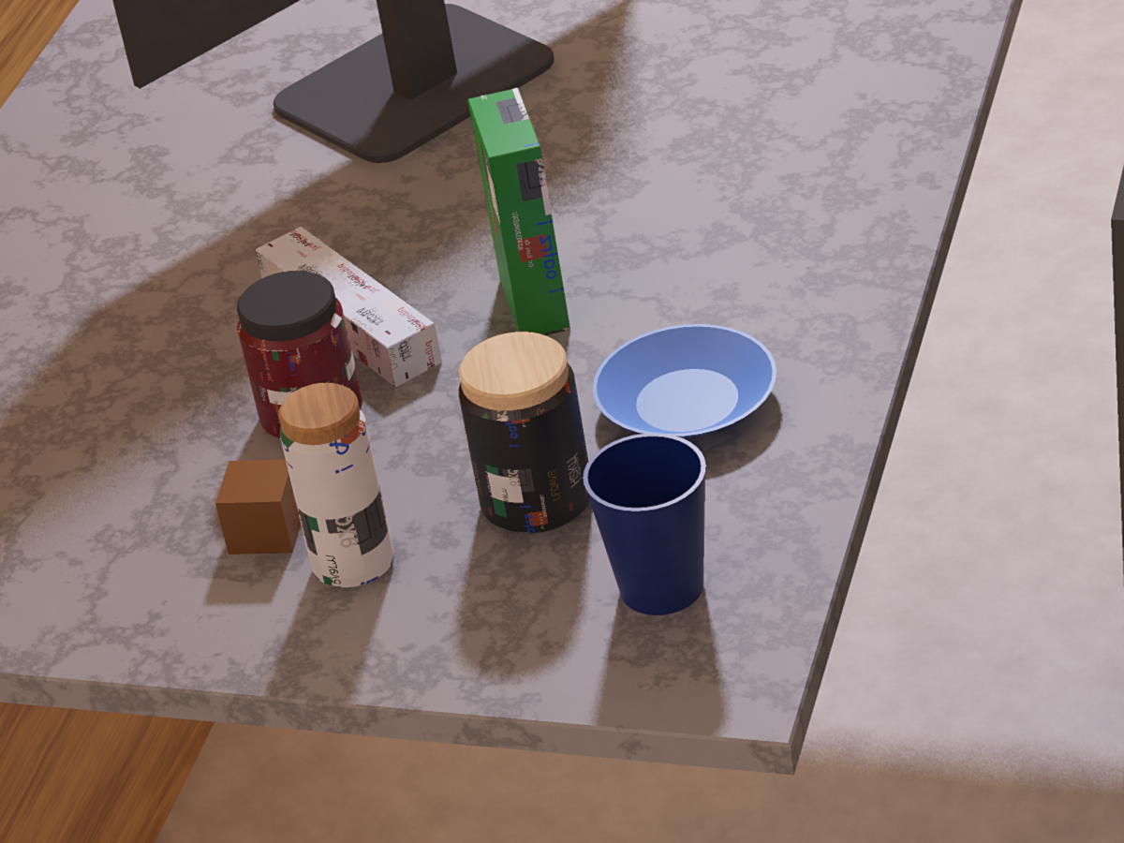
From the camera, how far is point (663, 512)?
2166 mm

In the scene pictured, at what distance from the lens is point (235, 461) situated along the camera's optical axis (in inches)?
93.09

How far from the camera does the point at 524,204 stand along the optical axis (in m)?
2.447

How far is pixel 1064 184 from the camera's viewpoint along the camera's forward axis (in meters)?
4.107

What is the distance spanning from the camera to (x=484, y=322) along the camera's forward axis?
2.550m

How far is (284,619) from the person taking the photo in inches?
90.12

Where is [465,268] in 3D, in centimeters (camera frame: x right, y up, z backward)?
(-8.0, 12.7, -261.5)

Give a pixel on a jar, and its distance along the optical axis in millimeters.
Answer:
(524,432), 2264 millimeters

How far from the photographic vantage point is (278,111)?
2.841 m

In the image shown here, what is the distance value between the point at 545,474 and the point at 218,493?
24.7cm

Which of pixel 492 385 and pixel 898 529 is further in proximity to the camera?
pixel 898 529

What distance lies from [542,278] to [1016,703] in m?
1.077

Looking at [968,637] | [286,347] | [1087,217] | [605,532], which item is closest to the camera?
[605,532]

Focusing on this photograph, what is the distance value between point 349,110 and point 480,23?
0.562 feet

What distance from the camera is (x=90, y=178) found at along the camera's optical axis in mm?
2807

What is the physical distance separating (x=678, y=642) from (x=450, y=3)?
0.953 m

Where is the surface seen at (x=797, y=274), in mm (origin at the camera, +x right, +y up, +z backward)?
(190, 118, -2544)

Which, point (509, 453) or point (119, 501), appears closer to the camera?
point (509, 453)
